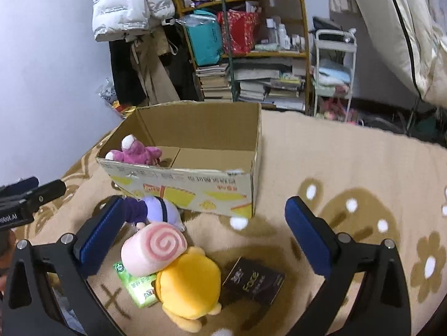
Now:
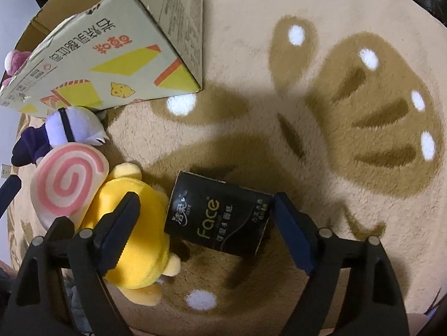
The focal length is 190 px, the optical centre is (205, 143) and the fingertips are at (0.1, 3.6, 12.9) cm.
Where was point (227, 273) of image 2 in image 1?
[244, 319]
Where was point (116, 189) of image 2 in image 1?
[191, 258]
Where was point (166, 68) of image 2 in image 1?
[242, 204]
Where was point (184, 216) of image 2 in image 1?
[238, 278]
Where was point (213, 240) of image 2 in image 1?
[250, 292]
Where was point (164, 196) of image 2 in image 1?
[219, 270]
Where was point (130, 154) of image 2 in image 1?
[198, 242]
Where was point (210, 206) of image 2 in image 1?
[253, 275]
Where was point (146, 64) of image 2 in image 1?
[234, 200]
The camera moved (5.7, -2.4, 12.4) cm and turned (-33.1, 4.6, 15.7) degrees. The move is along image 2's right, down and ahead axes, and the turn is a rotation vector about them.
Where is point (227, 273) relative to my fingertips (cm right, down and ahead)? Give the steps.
Match in image 1: (244, 319)
Lens distortion: too large to triangulate
Depth by eye ≈ 12.2 cm
Right of the camera ≈ 1.7 cm
Down from the camera ≈ 10.1 cm
From the fingertips = (right, down, depth) − fingertips = (1.7, 10.1, 12.2) − (0.1, 3.6, 12.9) = (1.6, 6.5, -0.7) cm
Between the fingers? no
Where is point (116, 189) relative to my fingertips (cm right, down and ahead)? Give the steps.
Match in image 1: (191, 258)
Lens distortion: too large to triangulate
Depth by eye ≈ 12.8 cm
Right of the camera ≈ -6.7 cm
Down from the camera ≈ 3.4 cm
From the fingertips = (right, down, depth) − fingertips = (-6.7, 3.4, 12.8) − (0.1, 3.6, 12.9) = (-6.8, -0.2, -0.1) cm
Between the fingers? no
